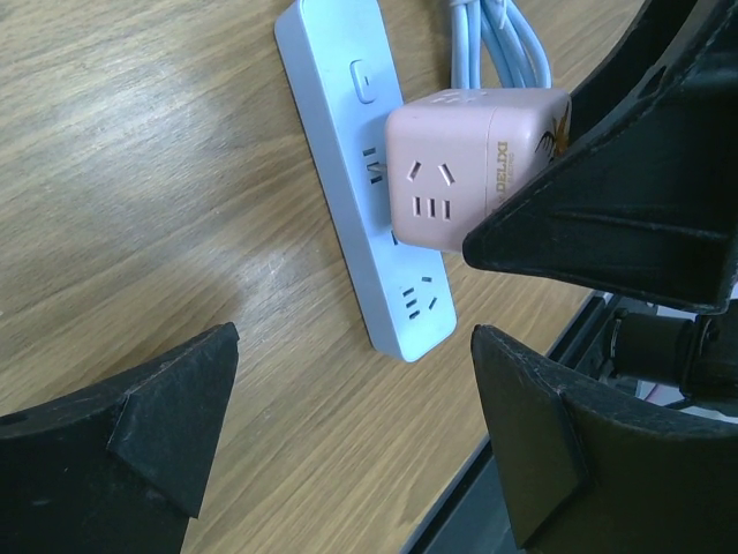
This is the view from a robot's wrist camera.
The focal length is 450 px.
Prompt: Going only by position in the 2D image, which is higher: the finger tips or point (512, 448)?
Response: the finger tips

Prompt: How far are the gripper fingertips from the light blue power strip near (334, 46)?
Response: 12 cm

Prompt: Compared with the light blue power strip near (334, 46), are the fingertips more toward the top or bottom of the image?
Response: bottom

